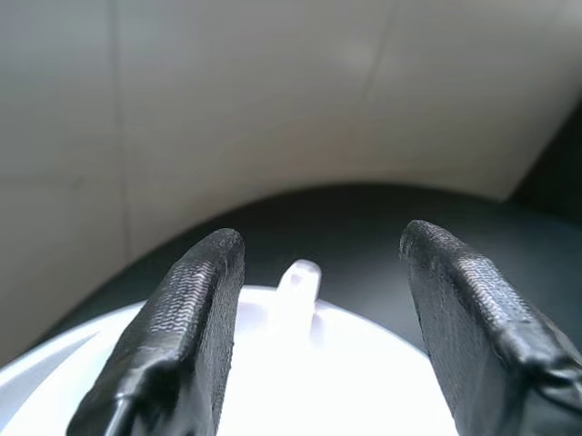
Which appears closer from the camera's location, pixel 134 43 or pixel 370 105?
pixel 134 43

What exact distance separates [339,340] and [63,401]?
11.1 cm

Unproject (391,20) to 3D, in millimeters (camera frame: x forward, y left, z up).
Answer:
(290, -80, 152)

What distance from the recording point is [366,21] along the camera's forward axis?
0.281m

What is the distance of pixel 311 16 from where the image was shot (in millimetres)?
258

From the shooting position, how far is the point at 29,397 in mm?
135

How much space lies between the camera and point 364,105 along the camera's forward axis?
1.099 feet

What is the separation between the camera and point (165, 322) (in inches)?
2.42

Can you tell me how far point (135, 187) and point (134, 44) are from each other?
107 millimetres

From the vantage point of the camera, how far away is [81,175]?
10.21 inches

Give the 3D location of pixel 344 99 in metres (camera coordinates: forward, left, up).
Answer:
(0.320, -0.047, 0.099)

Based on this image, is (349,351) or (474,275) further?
(349,351)

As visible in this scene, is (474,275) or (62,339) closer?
(474,275)

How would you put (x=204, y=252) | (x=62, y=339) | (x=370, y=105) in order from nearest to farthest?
1. (x=204, y=252)
2. (x=62, y=339)
3. (x=370, y=105)

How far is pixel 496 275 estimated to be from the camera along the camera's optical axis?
0.225 feet

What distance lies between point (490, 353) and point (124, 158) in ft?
0.859

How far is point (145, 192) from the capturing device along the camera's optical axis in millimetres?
290

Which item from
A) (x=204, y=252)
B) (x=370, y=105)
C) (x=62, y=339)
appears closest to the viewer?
(x=204, y=252)

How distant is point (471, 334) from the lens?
0.213 feet

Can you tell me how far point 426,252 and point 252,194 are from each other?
10.59 inches

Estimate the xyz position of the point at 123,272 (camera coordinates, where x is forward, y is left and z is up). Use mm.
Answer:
(231, 104, -37)

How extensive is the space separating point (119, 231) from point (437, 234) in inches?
10.94
